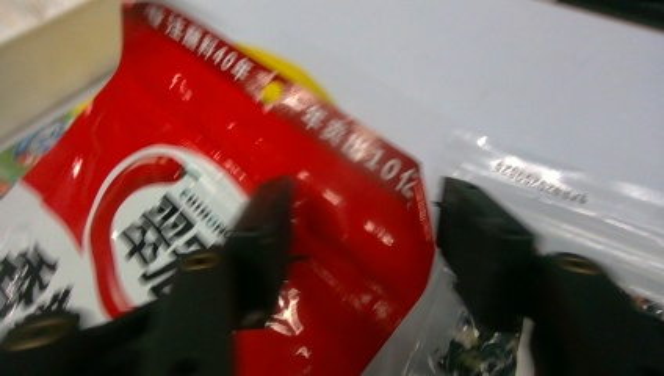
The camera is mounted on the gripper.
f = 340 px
**Question:** Depth estimate for pixel (553, 323), please.
**Answer:** About 2.4 in.

**Question:** Need the closer of pixel (569, 43) and pixel (61, 204) to the camera.
**Answer:** Pixel (61, 204).

**Question:** Is pixel (185, 356) or is pixel (368, 151) the farther one from the camera?
**Answer:** Pixel (368, 151).

